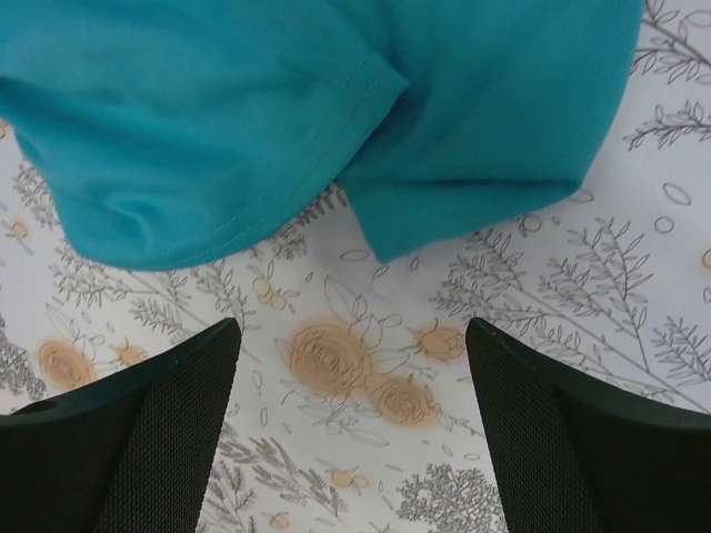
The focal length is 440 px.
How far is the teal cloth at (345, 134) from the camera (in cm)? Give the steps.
True size ≈ 21.3 cm
Opposite edges: (17, 134), (604, 134)
Size in pixels = 604 - 17 = 587 px
Distance = focal length · true size / size in pixels = 440 · 21.3 / 587 = 16.0 cm
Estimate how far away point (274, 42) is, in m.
0.133
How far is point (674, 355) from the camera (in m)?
0.173
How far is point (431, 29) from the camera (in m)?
0.141
